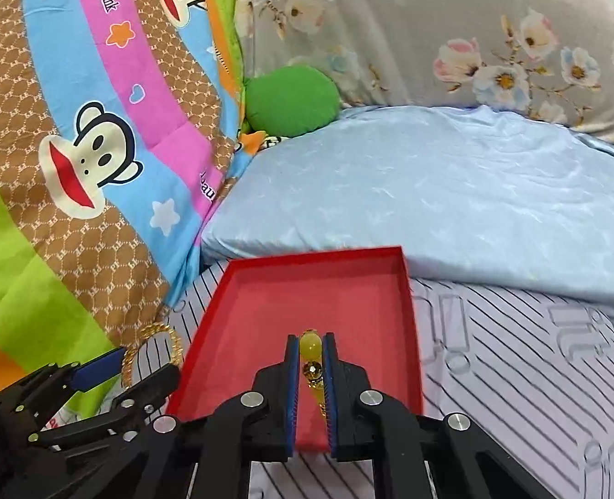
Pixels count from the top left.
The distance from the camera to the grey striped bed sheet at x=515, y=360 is 22.6 centimetres.
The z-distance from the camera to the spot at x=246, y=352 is 32.1 centimetres.
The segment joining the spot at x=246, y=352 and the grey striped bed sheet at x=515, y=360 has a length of 31.3 centimetres.
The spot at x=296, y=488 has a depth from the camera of 18.5 centimetres.
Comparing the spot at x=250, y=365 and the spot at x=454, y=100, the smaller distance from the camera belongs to the spot at x=250, y=365.
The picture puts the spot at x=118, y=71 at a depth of 37.6 centimetres.
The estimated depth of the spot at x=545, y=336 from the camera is 23.1 centimetres.
